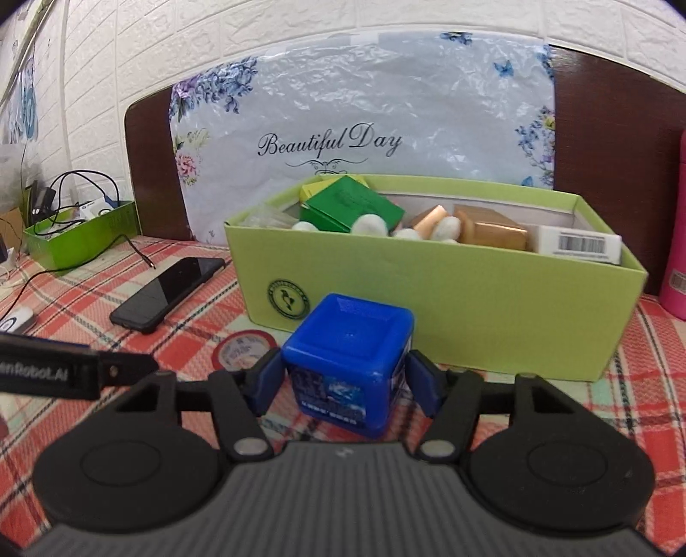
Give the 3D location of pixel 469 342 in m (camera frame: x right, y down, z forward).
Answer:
(0.078, 0.040, 0.184)

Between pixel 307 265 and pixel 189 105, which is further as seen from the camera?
pixel 189 105

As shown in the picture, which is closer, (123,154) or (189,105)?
(189,105)

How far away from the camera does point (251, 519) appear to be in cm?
3.7

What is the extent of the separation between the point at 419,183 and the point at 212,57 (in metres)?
0.340

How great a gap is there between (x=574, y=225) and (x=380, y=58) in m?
0.250

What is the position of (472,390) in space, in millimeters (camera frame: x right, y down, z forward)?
(36, 32, 81)

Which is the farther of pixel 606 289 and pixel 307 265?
pixel 307 265

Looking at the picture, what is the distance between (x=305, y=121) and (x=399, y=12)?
0.165 m

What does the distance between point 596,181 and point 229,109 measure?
0.428m

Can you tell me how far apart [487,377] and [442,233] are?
99 millimetres

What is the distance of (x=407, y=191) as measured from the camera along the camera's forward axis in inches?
12.21

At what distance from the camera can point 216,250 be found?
0.421 m

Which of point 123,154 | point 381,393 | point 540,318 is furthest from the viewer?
point 123,154

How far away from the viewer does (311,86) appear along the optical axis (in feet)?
0.985

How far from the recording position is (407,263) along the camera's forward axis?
0.567 feet

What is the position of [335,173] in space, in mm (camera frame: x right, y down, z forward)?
(-9, -112, 333)

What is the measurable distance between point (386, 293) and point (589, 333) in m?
0.130

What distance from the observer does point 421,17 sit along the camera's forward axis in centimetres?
24.4

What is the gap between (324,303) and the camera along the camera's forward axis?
156mm

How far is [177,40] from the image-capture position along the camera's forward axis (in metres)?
0.343

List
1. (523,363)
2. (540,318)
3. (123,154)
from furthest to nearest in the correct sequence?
(123,154) > (523,363) > (540,318)

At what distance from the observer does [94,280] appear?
358 millimetres
